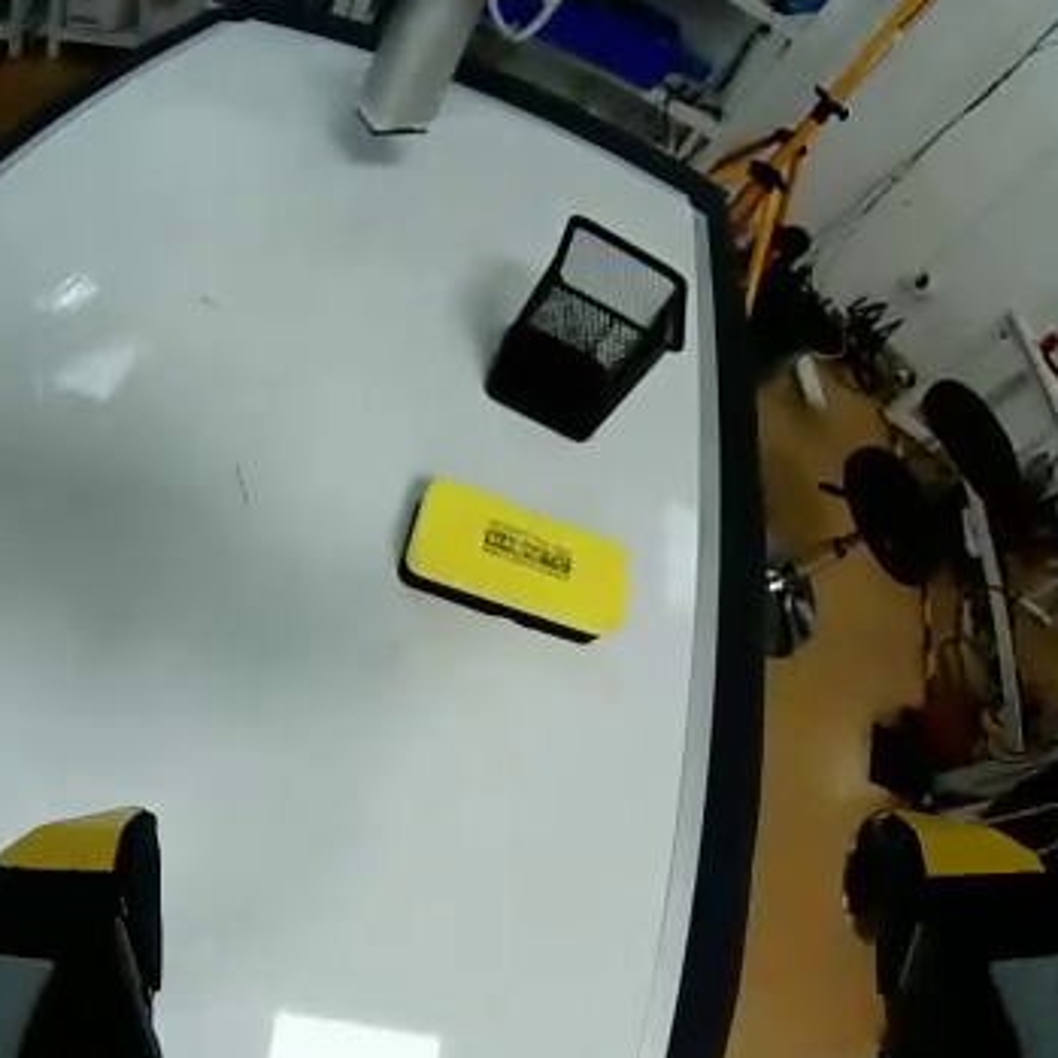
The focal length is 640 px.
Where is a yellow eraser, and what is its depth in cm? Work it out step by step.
Position in the image: (492, 556)
Endpoints: (414, 527), (625, 602)
Size in pixels = √((625 - 414)² + (602 - 527)²) = 224 px
Actual size ≈ 11.0 cm
Distance = focal length × actual size / size in pixels = 640 × 11.0 / 224 = 31.4 cm
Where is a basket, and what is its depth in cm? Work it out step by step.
Position in the image: (601, 319)
Endpoints: (527, 302), (647, 368)
Size in pixels = √((647 - 527)² + (368 - 302)²) = 137 px
Actual size ≈ 7.1 cm
Distance = focal length × actual size / size in pixels = 640 × 7.1 / 137 = 33.2 cm
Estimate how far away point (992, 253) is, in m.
2.004
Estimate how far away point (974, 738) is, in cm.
144.3
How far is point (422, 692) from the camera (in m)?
0.283
